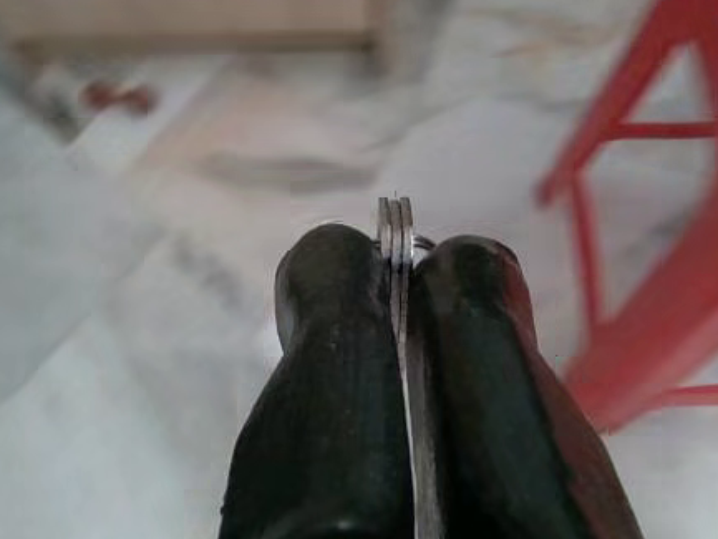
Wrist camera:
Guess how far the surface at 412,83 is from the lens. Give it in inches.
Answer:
About 39.7 in.
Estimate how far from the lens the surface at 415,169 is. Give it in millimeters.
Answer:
About 942 mm.
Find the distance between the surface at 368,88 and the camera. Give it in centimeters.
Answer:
About 101.0 cm.
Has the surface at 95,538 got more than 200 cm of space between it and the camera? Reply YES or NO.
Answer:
NO.
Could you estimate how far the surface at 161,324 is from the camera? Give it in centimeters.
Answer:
About 88.7 cm.
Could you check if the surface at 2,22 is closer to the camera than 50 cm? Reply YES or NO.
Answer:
NO.
